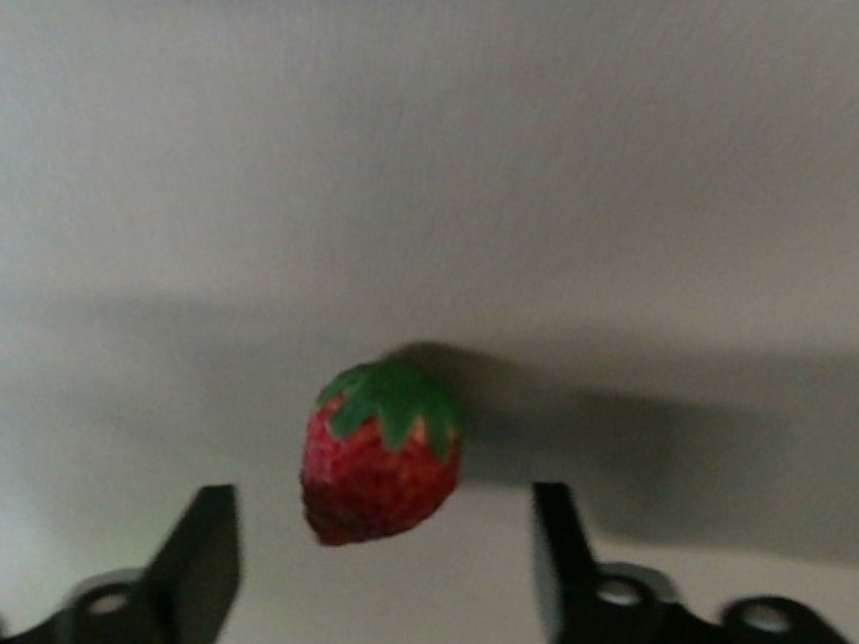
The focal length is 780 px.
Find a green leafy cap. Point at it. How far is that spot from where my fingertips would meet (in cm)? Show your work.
Where the fingertips would meet: pixel (384, 518), depth ≈ 16.4 cm
Green leafy cap: pixel (387, 393), depth ≈ 14.3 cm
Forward = object depth − fingertip depth = 14.3 − 16.4 = -2.1 cm
Right of the fingertips ≈ 0.2 cm
Down from the fingertips ≈ -3.1 cm
Distance = √(forward² + right² + down²) = √((-2.1)² + 0.2² + (-3.1)²) = 3.7 cm
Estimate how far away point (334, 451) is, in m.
0.141
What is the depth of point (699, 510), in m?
0.146
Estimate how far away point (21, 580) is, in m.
0.300
